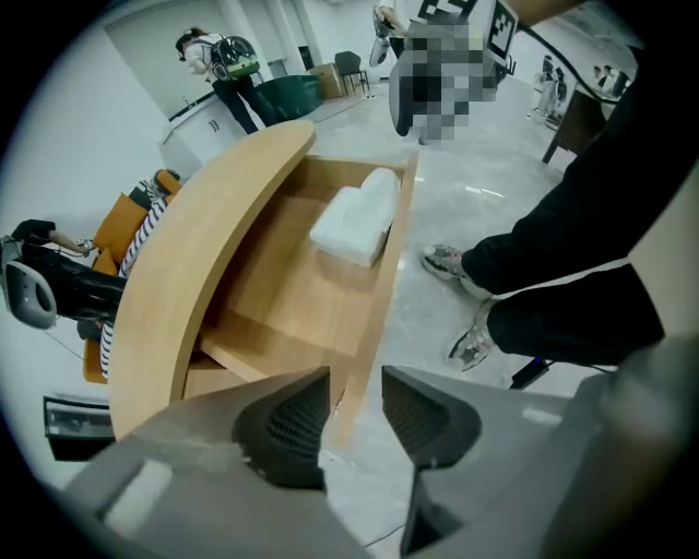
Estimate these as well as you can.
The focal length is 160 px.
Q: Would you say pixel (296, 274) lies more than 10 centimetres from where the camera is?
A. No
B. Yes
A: B.
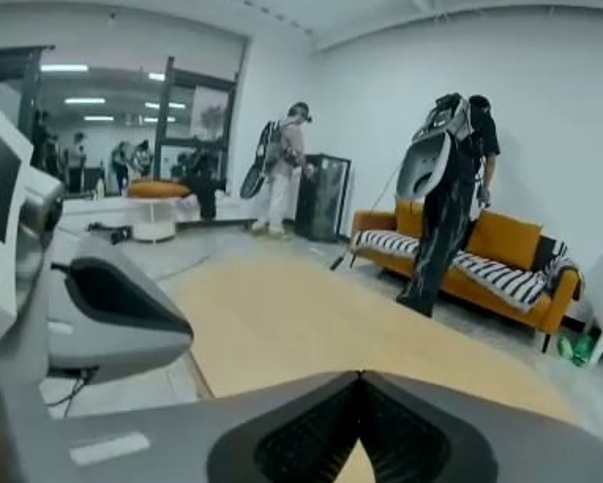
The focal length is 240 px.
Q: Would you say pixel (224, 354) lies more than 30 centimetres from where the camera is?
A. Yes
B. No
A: A.
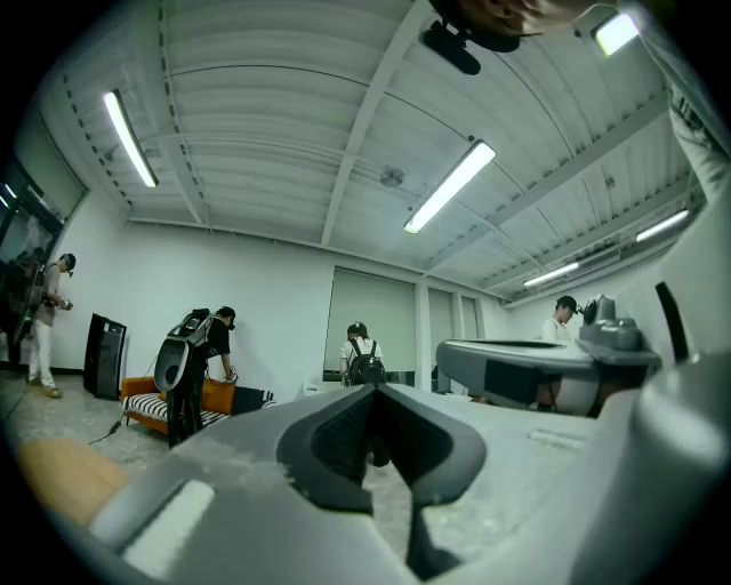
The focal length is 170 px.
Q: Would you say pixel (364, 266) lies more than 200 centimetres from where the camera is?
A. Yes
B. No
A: A.
